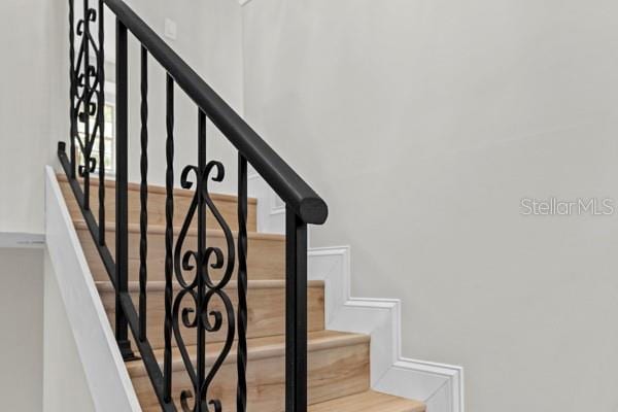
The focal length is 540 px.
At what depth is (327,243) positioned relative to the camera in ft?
6.90

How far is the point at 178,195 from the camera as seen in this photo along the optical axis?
2186mm

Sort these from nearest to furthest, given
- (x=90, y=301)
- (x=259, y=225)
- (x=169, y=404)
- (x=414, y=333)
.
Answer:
1. (x=169, y=404)
2. (x=90, y=301)
3. (x=414, y=333)
4. (x=259, y=225)

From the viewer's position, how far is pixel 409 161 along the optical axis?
1776 millimetres

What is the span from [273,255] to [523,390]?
0.99 meters

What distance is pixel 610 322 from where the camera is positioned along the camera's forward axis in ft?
4.11

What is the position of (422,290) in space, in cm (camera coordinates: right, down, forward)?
(36, 27, 169)

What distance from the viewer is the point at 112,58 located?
191 inches

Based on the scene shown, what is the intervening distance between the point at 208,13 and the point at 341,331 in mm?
2047

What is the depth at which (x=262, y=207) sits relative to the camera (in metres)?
2.45

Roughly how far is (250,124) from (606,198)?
168 centimetres

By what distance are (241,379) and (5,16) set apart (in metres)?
1.43

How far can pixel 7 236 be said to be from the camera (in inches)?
66.1

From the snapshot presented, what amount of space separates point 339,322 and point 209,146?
1481mm

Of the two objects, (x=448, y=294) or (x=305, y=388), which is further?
(x=448, y=294)

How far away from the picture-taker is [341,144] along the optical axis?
2.06 m

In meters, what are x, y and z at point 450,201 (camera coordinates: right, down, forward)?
(0.43, -0.01, 1.63)

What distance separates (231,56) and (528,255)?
88.4 inches

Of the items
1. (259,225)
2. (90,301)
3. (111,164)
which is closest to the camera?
(90,301)

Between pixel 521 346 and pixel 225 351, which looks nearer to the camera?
pixel 225 351

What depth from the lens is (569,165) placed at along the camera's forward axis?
135 centimetres

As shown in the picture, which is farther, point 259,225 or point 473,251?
point 259,225

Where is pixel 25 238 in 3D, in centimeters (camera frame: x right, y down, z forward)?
(-91, 10, 173)
